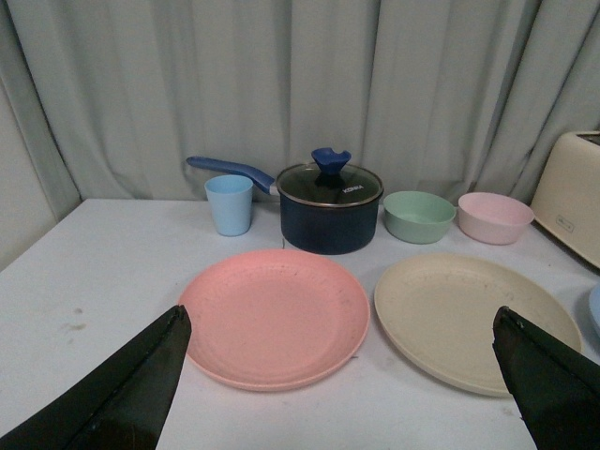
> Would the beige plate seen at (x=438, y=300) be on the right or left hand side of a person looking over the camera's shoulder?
Right.
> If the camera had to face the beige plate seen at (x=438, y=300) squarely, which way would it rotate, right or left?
Right.
